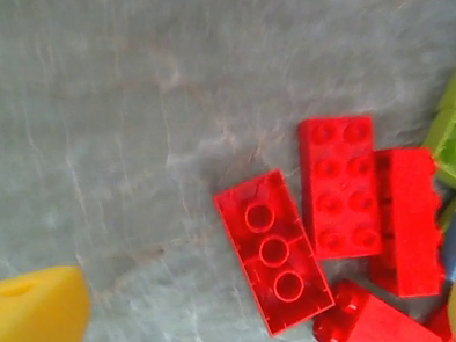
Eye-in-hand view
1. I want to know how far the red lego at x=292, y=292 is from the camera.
0.195 meters
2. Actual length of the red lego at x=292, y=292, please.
0.064 meters
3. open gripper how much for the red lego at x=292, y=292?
0.030 meters
